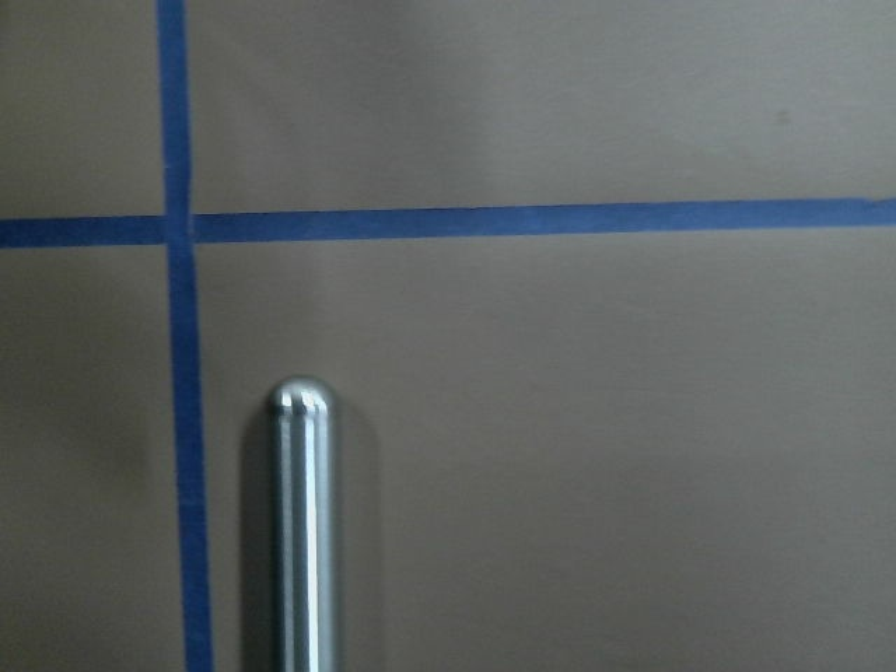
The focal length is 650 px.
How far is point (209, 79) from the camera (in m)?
0.21
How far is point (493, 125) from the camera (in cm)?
20.8
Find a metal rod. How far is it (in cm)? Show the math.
Location: (305, 595)
Edge pixels: (276, 525), (334, 524)
Apparent span = √((334 − 276)² + (525 − 524)²) = 58 px
True span ≈ 1.9 cm
Depth = focal length × true span / apparent span = 650 × 1.9 / 58 = 21.3 cm
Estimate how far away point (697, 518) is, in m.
0.21
